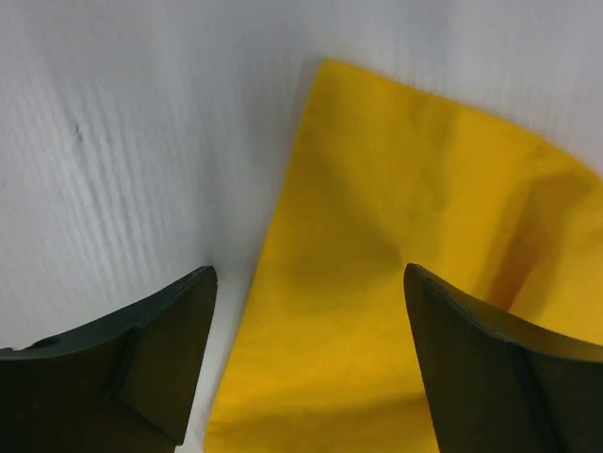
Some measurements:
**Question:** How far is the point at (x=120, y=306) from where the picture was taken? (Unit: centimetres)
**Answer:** 14.7 centimetres.

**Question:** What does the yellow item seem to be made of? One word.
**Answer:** Fabric

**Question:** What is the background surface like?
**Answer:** Pale grey with wood-like grain

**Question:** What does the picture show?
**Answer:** A yellow cloth lies on a pale, grained surface, with two dark gripper fingers at the bottom of the view.

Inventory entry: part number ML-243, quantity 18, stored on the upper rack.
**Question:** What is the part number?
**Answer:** The part number is ML-243.

